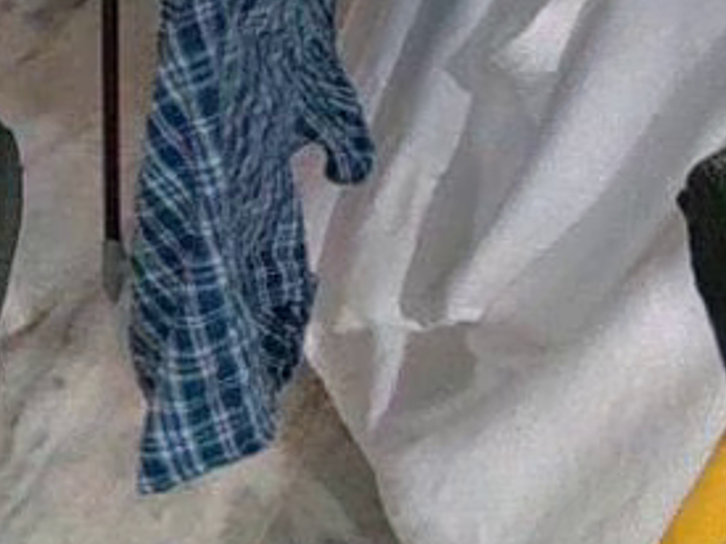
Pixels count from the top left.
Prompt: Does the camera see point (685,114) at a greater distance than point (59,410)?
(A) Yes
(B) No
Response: B

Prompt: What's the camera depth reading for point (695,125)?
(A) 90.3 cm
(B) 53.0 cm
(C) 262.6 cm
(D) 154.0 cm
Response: B

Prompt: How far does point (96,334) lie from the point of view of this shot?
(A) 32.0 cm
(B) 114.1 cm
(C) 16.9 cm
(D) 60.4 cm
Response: B

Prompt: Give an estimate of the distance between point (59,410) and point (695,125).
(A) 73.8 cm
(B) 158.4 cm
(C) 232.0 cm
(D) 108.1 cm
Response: A

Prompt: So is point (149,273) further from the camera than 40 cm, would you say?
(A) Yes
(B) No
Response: A

